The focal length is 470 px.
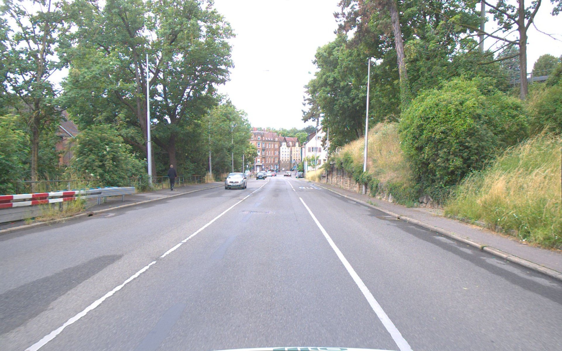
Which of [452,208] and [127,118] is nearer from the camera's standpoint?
[452,208]

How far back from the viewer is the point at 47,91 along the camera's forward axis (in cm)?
2186

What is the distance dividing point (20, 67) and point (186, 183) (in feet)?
82.3

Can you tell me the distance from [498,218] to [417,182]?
927 cm

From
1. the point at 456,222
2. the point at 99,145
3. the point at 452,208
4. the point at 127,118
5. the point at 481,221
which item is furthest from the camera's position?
the point at 127,118

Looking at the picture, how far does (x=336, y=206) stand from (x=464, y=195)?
7.47 meters

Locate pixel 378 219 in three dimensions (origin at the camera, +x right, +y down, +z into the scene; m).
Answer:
(3.19, 1.54, 16.22)

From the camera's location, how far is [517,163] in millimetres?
17480

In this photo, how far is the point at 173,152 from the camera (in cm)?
4292

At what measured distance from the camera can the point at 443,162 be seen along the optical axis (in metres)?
19.1

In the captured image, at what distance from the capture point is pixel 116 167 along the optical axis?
82.6 ft

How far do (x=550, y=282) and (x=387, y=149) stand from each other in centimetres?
2659

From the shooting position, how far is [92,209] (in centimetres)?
1713

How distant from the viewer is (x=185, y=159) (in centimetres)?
4872

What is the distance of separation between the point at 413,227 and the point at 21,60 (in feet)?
64.8

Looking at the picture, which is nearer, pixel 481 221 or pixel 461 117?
pixel 481 221

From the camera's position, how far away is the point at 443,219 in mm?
14993

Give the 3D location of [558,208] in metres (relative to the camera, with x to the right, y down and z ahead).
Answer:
(5.80, 0.73, 10.02)

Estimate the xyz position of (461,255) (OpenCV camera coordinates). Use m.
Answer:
(3.45, 1.54, 9.26)

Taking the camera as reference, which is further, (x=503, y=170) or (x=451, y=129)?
(x=451, y=129)

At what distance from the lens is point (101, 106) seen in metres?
35.5

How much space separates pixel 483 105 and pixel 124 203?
53.4ft

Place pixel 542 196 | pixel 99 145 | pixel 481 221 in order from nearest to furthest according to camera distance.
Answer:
pixel 542 196 → pixel 481 221 → pixel 99 145
